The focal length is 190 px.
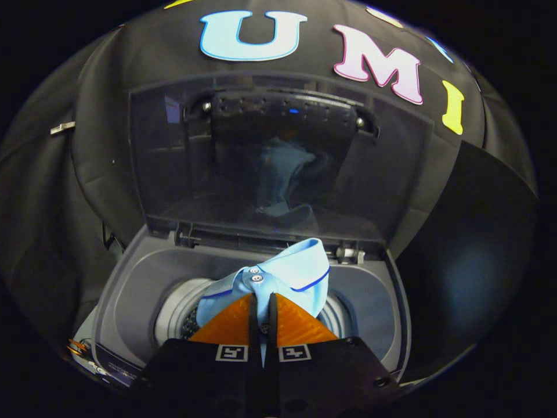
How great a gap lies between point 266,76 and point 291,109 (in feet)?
0.149

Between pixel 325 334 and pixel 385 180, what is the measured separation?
190 millimetres

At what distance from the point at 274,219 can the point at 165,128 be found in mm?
170

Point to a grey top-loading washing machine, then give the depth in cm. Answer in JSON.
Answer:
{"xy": [134, 290], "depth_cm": 16.0}

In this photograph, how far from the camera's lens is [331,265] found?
22.6 cm

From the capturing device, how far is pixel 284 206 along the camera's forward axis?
213 millimetres

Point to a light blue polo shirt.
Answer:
(290, 273)

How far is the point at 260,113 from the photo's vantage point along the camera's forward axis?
0.153 metres

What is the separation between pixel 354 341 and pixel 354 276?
0.184 m

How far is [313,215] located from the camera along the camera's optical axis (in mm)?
219

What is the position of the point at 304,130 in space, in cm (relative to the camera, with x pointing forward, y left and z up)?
(16.4, -2.6, 8.5)

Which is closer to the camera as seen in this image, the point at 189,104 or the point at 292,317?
the point at 292,317

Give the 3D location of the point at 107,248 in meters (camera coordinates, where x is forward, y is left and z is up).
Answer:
(0.660, 0.874, -0.220)

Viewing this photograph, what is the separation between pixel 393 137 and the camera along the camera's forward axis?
0.556 ft

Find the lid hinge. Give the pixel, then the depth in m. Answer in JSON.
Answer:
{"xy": [348, 253], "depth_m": 0.232}

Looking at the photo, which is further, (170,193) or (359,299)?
(359,299)

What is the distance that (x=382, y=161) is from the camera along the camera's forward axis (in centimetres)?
18.2

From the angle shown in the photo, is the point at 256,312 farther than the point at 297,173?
No

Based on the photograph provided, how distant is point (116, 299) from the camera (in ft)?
0.425

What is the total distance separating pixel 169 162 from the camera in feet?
0.583
